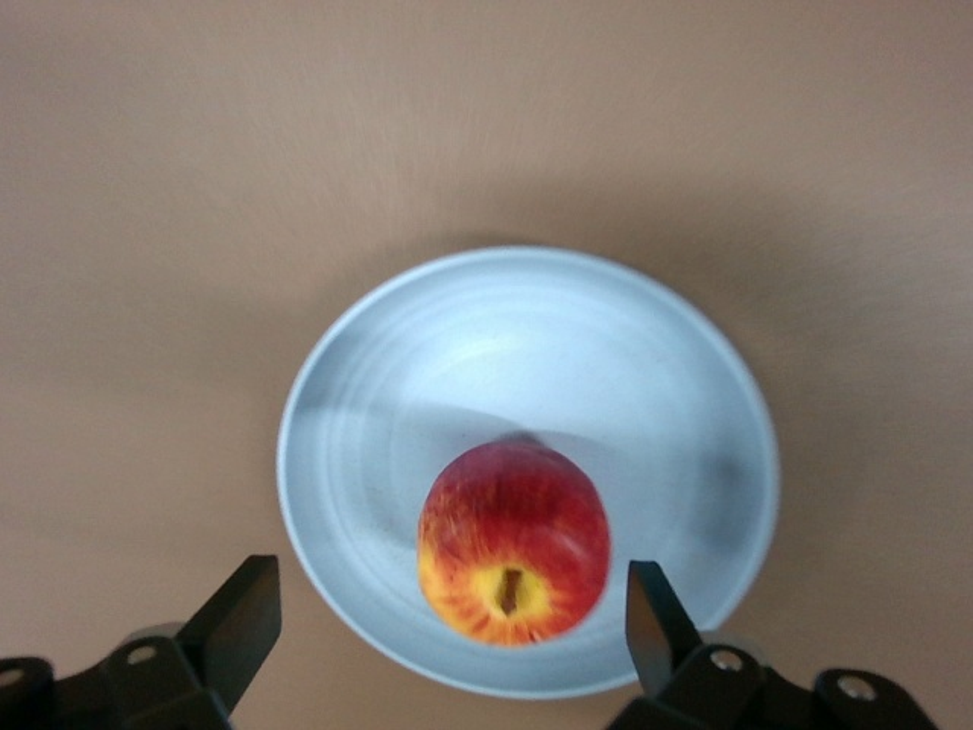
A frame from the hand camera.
Someone mistakenly called the smaller of these two the bigger one. Which did they call bigger, the apple seen at 514,540 or the plate seen at 558,345?

the apple

Suppose the robot's fingers can barely span the plate seen at 558,345. Would they span the apple seen at 514,540?

yes

